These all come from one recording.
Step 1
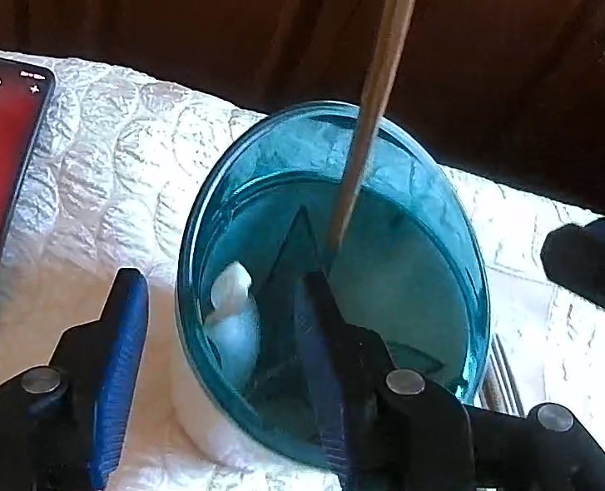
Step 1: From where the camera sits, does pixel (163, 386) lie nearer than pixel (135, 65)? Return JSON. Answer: {"value": true}
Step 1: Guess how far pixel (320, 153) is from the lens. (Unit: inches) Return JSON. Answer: {"value_in": 7.7}
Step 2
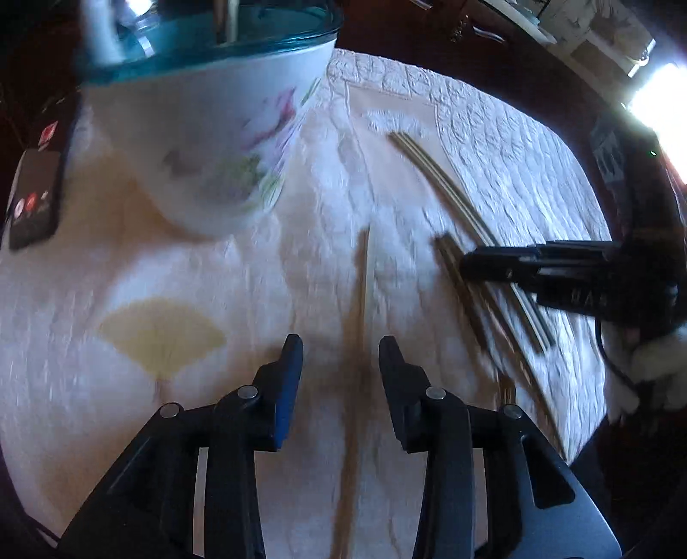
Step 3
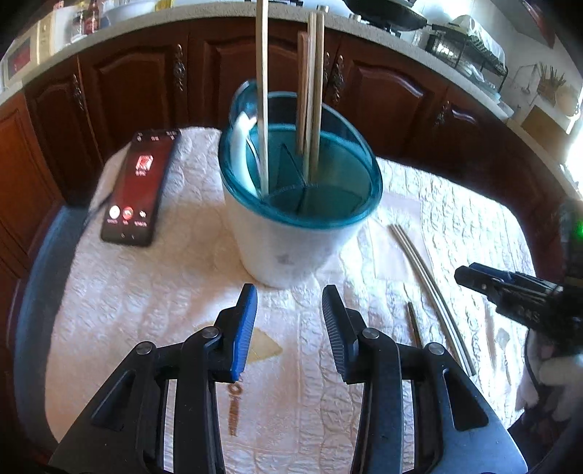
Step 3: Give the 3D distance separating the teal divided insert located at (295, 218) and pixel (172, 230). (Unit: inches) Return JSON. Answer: {"value_in": 6.6}
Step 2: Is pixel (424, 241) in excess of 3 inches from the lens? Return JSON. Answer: {"value": true}
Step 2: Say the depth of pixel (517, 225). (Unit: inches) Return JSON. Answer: {"value_in": 8.8}
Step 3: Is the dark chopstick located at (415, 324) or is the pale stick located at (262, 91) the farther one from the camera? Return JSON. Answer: {"value": "dark chopstick"}
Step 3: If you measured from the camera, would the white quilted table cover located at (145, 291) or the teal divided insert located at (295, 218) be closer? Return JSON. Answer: {"value": "teal divided insert"}
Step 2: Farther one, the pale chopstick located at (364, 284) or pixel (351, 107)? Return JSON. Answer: {"value": "pixel (351, 107)"}
